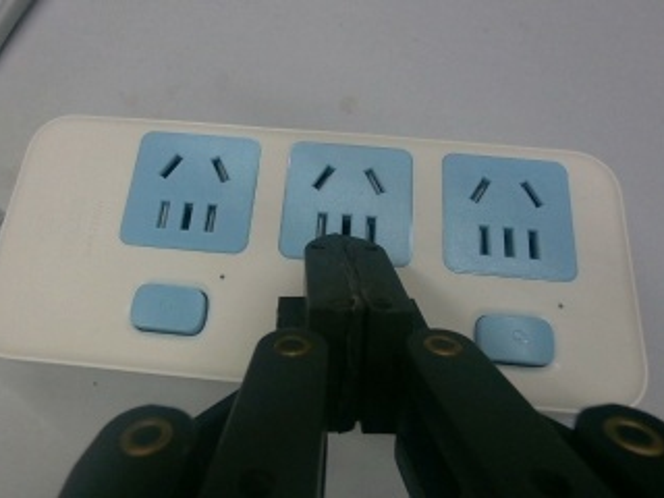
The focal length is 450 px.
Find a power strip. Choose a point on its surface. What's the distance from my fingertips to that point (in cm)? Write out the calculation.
Where the fingertips would meet: pixel (335, 274), depth ~ 11.2 cm
Power strip: pixel (69, 289), depth ~ 11.4 cm
Ahead = object depth - fingertip depth = 11.4 - 11.2 = 0.2 cm
Right of the fingertips ~ -6.8 cm
Down from the fingertips ~ 0.4 cm
Straight-line distance = sqrt(ahead**2 + right**2 + down**2) = sqrt(0.2**2 + (-6.8)**2 + 0.4**2) = 6.8 cm
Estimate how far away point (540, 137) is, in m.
0.161
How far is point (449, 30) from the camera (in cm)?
17.7
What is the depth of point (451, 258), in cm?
11.5
